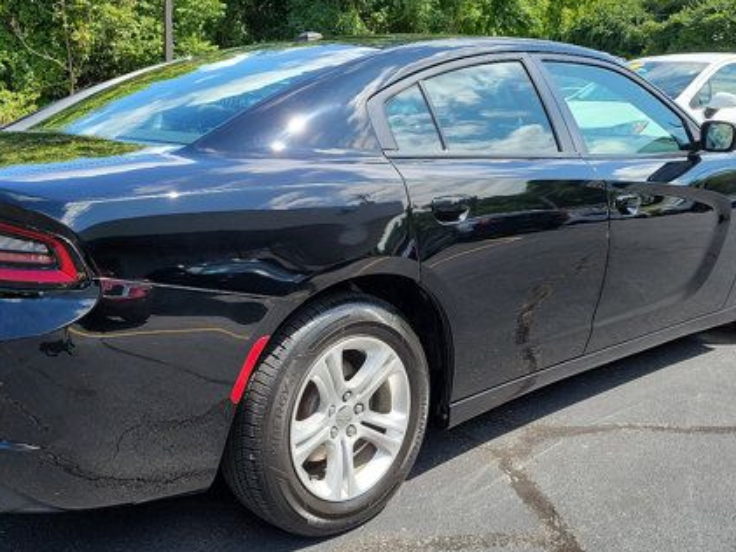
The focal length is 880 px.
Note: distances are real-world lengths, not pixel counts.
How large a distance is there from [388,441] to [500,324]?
596 millimetres

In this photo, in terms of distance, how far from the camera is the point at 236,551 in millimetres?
2644

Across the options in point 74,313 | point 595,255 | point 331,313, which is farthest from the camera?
point 595,255

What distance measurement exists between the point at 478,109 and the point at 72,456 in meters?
1.85

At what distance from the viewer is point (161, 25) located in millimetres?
25065

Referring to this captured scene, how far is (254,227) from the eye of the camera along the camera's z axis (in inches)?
93.6

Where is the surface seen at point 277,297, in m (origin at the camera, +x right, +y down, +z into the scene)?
(-0.25, 0.06, 2.41)

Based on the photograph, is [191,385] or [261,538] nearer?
[191,385]

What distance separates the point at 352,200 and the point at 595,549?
51.2 inches

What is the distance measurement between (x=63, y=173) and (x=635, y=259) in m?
2.31

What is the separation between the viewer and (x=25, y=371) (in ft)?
6.83

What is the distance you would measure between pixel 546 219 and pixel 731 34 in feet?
162

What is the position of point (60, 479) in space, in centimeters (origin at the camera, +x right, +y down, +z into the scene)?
(-78, 52, 222)

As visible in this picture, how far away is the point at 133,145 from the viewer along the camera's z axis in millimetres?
2666

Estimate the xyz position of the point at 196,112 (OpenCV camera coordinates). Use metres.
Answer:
(-0.56, -0.53, 2.86)

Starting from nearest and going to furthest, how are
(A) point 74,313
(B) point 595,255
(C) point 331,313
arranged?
(A) point 74,313 → (C) point 331,313 → (B) point 595,255

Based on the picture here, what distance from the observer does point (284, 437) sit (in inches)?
98.5

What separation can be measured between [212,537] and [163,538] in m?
0.15

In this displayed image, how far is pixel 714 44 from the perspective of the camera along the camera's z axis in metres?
47.6

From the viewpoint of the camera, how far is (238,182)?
94.8 inches

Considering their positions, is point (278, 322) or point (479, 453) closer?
point (278, 322)

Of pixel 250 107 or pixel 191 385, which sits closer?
pixel 191 385

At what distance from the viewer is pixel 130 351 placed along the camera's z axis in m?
2.18
